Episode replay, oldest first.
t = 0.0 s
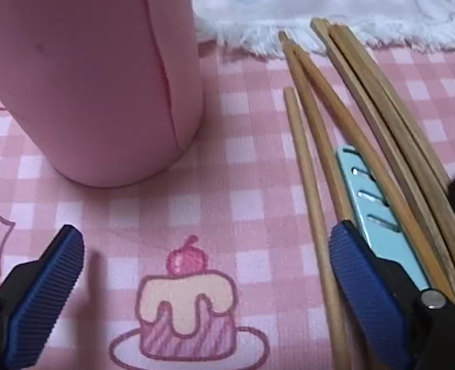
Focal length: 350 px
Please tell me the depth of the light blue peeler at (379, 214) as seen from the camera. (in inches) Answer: 5.0
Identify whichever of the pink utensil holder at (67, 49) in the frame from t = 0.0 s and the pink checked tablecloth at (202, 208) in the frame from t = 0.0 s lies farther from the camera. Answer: pink checked tablecloth
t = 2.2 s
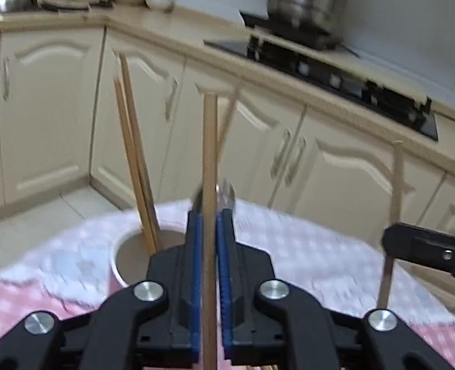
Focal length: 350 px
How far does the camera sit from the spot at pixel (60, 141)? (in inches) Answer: 50.0
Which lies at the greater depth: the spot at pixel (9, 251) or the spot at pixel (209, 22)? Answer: spot at pixel (209, 22)
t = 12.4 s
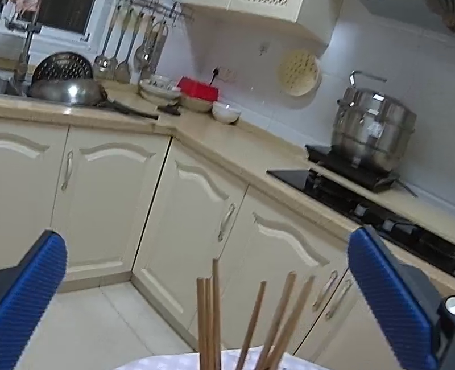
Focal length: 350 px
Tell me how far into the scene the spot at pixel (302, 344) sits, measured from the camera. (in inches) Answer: 39.0
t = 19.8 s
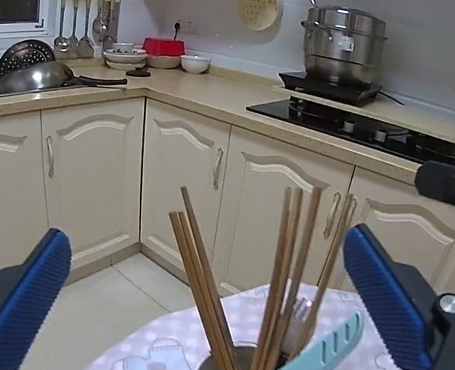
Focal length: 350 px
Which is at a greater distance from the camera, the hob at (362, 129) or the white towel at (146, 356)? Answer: hob
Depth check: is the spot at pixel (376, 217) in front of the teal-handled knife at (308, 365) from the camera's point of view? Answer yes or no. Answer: No
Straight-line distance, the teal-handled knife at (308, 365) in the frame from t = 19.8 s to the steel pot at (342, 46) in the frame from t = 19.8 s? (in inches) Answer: 38.7
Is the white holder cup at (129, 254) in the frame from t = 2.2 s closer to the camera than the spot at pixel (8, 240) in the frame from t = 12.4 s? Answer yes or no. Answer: Yes
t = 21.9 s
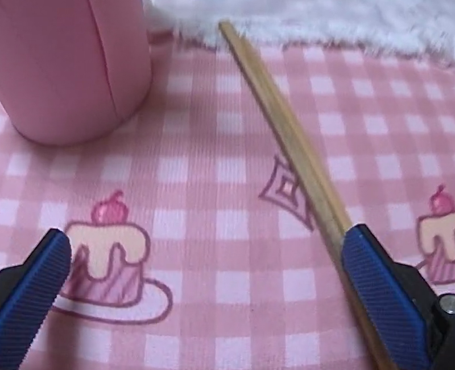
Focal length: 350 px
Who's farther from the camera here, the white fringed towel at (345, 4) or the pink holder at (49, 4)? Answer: white fringed towel
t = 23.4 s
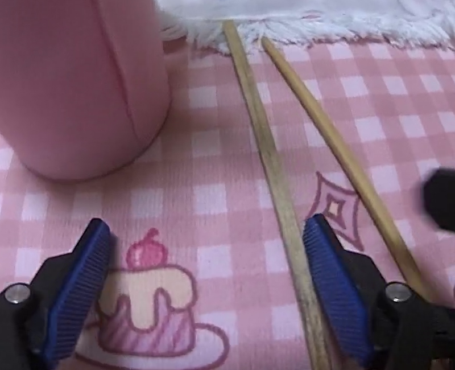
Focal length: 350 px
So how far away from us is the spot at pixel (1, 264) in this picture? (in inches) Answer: 4.6
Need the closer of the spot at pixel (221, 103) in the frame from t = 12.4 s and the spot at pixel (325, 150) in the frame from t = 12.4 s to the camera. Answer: spot at pixel (325, 150) in the frame from t = 12.4 s
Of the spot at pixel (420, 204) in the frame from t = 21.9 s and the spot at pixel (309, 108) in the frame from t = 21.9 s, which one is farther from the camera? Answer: spot at pixel (309, 108) in the frame from t = 21.9 s
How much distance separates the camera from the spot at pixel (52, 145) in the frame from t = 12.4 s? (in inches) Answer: 39.3
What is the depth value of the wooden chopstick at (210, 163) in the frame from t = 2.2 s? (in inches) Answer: 5.5
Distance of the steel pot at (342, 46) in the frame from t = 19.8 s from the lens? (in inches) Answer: 38.6
